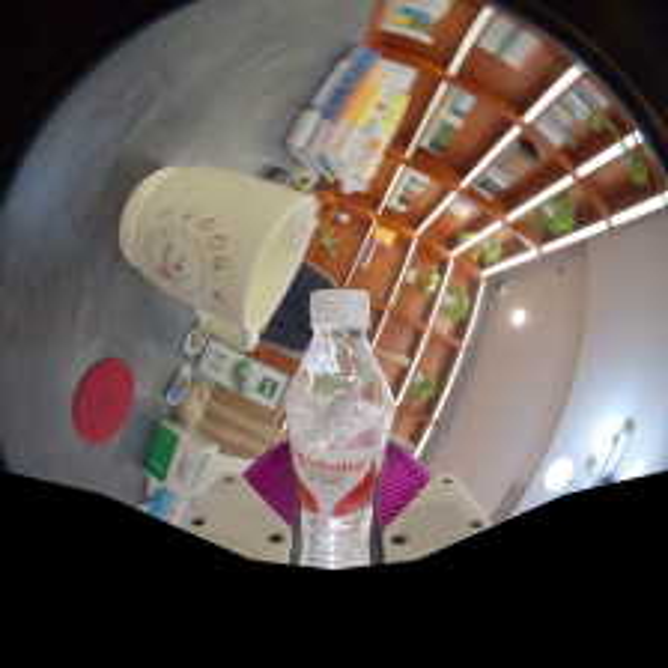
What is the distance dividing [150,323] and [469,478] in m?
2.236

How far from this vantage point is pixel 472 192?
145.4 cm

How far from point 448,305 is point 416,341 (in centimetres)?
46.9

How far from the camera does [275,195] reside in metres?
0.112

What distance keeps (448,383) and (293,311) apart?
1923 mm

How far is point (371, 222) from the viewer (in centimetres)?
236.3

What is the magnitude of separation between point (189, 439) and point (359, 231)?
250.0 centimetres

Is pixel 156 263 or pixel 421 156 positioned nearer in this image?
pixel 156 263

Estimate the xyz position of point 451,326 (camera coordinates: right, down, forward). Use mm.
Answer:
(1185, -67, 2465)

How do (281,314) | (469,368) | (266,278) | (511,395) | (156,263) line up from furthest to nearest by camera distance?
(469,368) → (511,395) → (281,314) → (266,278) → (156,263)

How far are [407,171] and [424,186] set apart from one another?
0.937ft

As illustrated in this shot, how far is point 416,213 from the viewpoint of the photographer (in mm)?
2229

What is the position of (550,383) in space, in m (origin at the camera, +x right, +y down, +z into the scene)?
(1.491, 0.347, 1.303)

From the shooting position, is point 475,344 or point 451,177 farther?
point 475,344

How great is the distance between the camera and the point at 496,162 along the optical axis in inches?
43.25

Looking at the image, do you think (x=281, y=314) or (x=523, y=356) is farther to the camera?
(x=523, y=356)

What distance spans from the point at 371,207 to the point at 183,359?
243.6 centimetres

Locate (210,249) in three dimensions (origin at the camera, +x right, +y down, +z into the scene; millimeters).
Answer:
(-56, -38, 103)

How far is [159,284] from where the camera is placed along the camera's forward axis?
12.9 cm

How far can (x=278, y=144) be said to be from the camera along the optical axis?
0.256 m

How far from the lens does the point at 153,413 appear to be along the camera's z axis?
0.246 m

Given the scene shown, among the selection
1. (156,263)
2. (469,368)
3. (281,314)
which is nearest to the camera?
(156,263)

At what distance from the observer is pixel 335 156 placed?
31.1 centimetres
